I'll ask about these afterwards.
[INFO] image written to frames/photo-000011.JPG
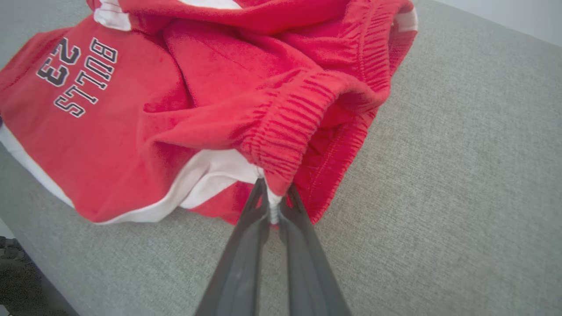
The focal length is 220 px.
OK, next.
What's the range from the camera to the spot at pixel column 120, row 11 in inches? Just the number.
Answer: 5.8
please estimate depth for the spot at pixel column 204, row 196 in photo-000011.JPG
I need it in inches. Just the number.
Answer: 4.6
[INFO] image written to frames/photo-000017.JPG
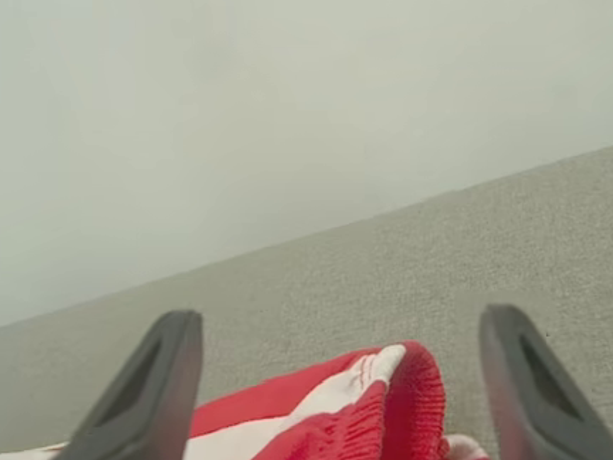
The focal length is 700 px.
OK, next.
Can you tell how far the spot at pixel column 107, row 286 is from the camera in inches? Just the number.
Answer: 30.7
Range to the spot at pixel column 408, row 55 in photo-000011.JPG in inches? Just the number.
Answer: 7.2
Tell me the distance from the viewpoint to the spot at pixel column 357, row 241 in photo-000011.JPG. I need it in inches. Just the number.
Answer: 4.6
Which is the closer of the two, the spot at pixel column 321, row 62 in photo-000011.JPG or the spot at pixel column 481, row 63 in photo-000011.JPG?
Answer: spot at pixel column 321, row 62 in photo-000011.JPG
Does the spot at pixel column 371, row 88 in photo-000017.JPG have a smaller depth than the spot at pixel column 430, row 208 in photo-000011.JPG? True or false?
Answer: False
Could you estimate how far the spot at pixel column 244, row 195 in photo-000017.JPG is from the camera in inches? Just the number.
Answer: 27.4
